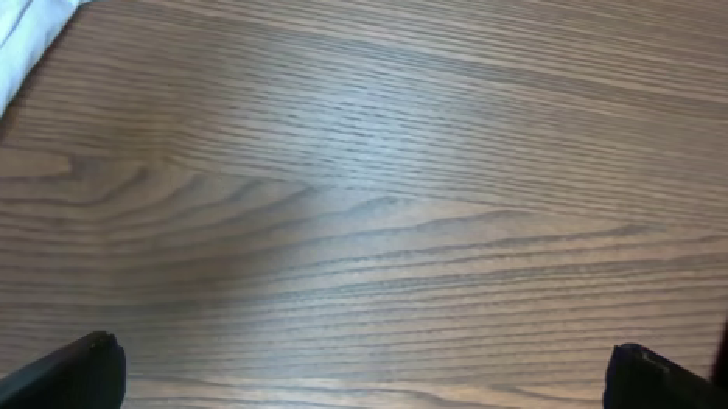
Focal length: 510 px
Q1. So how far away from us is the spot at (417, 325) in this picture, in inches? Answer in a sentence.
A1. The spot at (417, 325) has a depth from the camera of 13.0 in.

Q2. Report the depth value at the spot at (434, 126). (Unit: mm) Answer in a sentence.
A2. Along the camera's viewing axis, the spot at (434, 126) is 318 mm out.

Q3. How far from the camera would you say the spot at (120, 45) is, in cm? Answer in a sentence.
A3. The z-distance from the camera to the spot at (120, 45) is 27.5 cm.

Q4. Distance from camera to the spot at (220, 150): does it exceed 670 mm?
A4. no

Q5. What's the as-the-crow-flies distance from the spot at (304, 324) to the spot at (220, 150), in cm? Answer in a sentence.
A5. From the spot at (304, 324) to the spot at (220, 150) it is 11.7 cm.

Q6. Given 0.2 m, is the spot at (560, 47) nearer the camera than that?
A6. no

